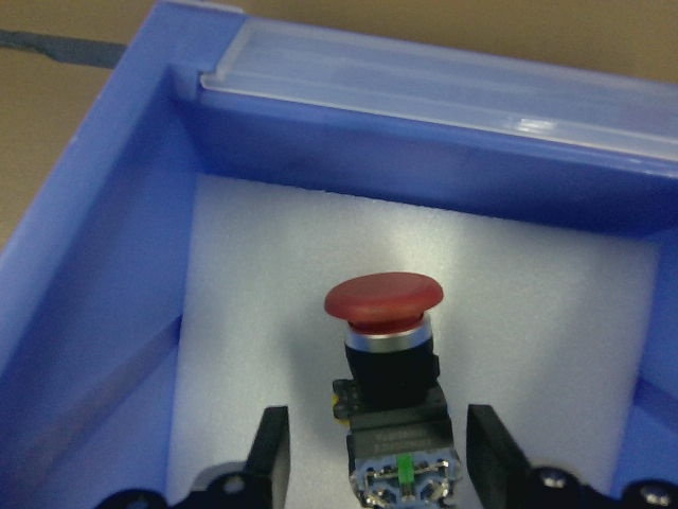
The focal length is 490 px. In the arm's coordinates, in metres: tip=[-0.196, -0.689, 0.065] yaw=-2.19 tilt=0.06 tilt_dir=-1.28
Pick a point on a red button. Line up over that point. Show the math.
Red button: at (385, 298)
Where the gripper would land: (377, 432)
Error right in the image ≈ 0.003 m
Error up in the image ≈ 0.044 m
Image right, in the arm's axes = (cos(yaw), sin(yaw)) = (cos(-2.19), sin(-2.19)) = (-0.580, -0.814)
Image up, in the arm's axes = (-sin(yaw), cos(yaw)) = (0.814, -0.580)
Move = error right × image right + error up × image up = 0.003 × (-0.580, -0.814) + 0.044 × (0.814, -0.580) = (0.034, -0.028) m
Goal = tip + move = (-0.196, -0.689) + (0.034, -0.028) = (-0.162, -0.717) m
Distance to move = √(0.034² + (-0.028)²) = 0.044 m
Lined up before moving (within 0.02 m)? 0.044 ≥ 0.02, so no
